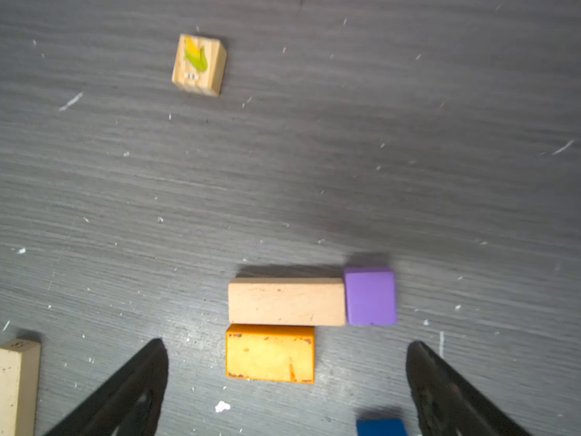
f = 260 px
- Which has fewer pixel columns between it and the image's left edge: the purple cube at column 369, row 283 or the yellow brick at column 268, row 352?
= the yellow brick
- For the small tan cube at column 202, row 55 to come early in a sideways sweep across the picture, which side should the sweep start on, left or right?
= left
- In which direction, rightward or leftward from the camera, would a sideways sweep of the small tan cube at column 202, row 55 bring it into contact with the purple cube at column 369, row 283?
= rightward
